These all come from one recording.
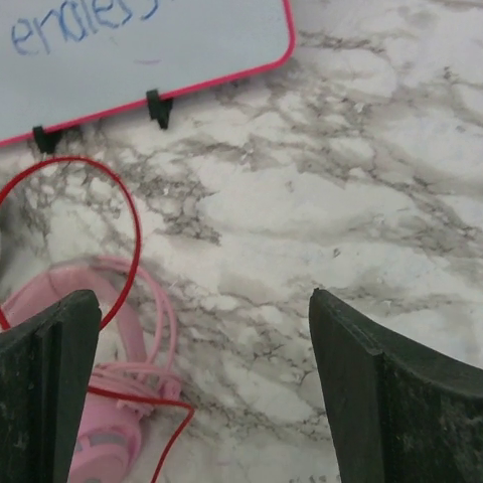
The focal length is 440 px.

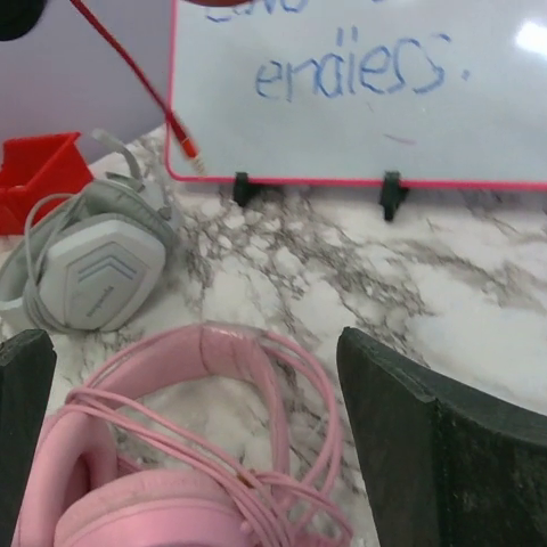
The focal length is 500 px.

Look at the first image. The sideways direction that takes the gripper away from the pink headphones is right.
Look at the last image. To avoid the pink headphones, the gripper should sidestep right.
